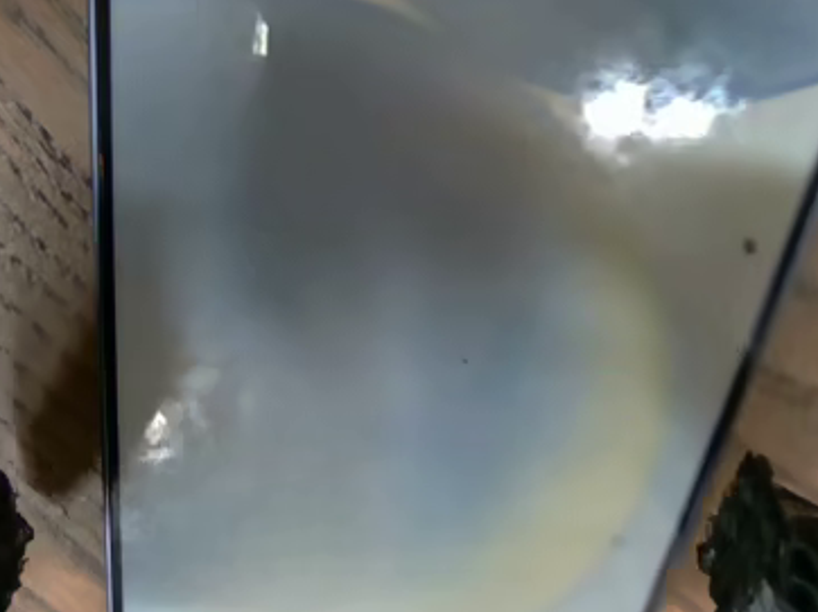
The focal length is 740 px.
Is the phone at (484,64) left or right of the robot hand? Answer: Right.
What's the along-axis gap between the gripper tips and the phone, in centimeters? Answer: 0.9 cm.
